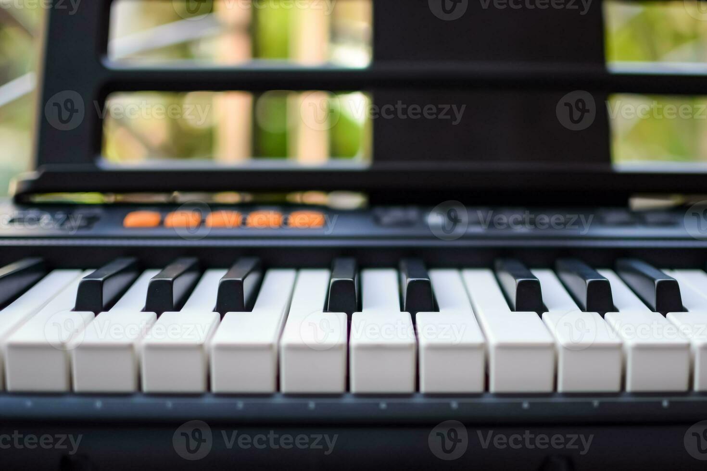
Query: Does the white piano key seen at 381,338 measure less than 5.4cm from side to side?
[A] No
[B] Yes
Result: B
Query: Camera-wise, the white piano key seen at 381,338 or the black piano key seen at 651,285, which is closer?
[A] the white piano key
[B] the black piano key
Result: A
